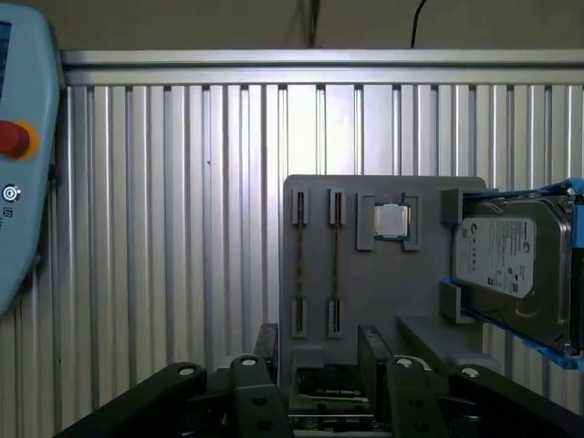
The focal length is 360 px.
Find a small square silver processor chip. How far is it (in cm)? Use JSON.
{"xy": [392, 220], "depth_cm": 35.6}
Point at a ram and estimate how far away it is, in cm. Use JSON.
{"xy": [335, 265], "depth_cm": 36.2}
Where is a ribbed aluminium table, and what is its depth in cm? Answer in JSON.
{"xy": [183, 229], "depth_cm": 37.2}
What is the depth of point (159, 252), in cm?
37.2
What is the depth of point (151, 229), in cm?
37.2
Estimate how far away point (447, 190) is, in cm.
35.0
